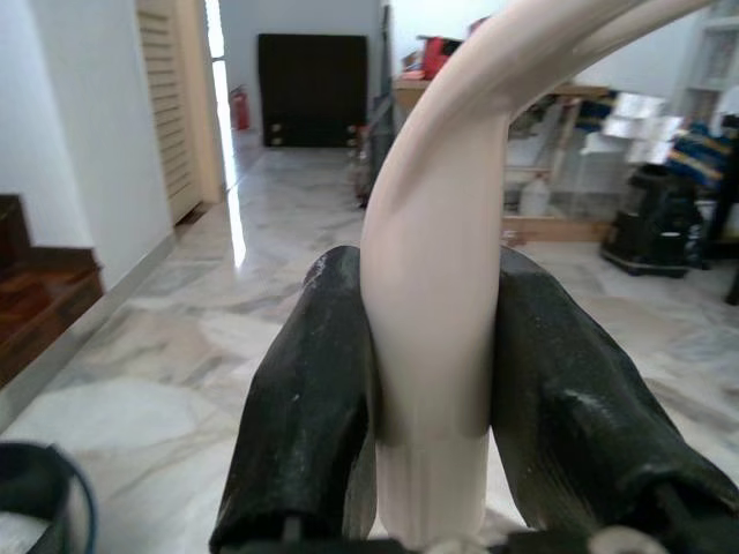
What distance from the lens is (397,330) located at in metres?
0.067

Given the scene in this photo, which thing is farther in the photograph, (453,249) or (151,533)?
(151,533)

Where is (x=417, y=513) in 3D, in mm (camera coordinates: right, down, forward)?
(9, 45, 85)

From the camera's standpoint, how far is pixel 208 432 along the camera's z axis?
40.19 inches

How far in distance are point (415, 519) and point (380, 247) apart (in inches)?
2.15

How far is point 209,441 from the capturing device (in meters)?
1.000

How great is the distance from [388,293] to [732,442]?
4.293 ft

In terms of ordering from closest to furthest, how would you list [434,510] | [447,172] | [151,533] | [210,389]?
1. [447,172]
2. [434,510]
3. [151,533]
4. [210,389]

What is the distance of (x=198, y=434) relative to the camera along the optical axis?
39.90 inches

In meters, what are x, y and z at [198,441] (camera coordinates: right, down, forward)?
(-0.370, 0.372, 0.998)

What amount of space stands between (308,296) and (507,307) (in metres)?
0.031

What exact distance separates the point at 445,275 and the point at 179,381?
1236 millimetres

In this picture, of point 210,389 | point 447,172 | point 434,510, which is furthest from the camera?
point 210,389

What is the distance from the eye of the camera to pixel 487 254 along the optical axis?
0.211ft

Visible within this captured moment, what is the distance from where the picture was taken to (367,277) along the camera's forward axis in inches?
2.72

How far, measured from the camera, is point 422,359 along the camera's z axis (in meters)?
0.068

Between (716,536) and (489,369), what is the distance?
43 mm

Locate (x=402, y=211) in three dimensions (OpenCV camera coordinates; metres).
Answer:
(0.004, -0.008, 0.063)

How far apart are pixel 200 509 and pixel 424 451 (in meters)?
0.956

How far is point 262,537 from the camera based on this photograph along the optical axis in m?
0.064

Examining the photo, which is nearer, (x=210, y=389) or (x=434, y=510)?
(x=434, y=510)

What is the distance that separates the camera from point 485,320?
67 millimetres
